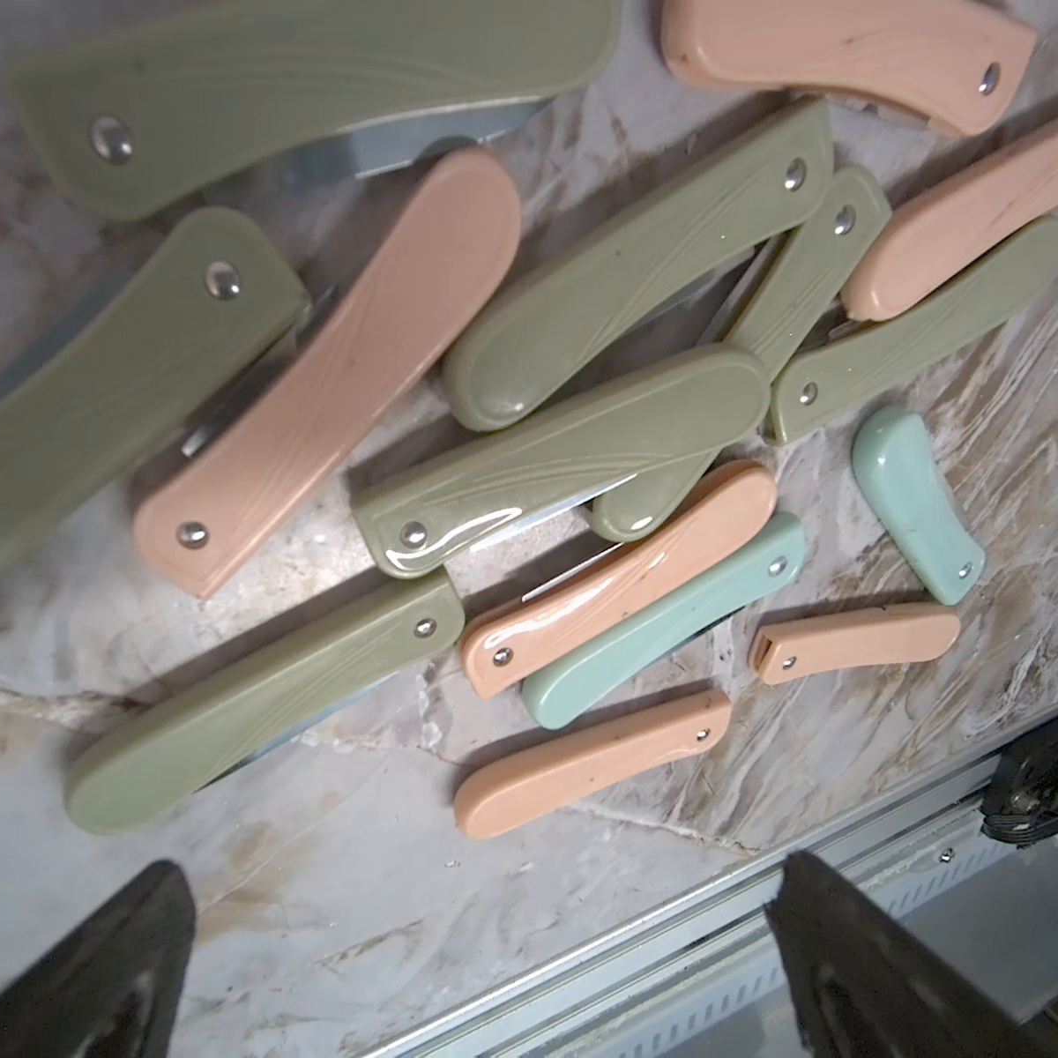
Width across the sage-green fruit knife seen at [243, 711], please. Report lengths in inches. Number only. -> 0.8
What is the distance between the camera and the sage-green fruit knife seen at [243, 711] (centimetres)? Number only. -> 13.5
